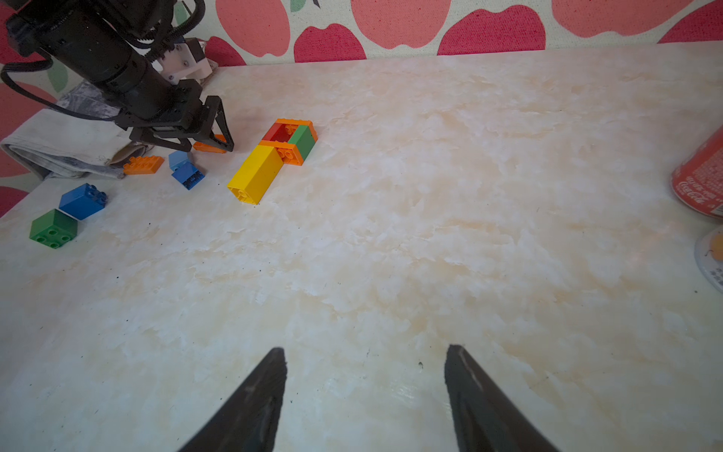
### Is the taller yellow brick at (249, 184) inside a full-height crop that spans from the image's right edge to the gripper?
no

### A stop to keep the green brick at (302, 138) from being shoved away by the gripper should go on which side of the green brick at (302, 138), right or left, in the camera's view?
left

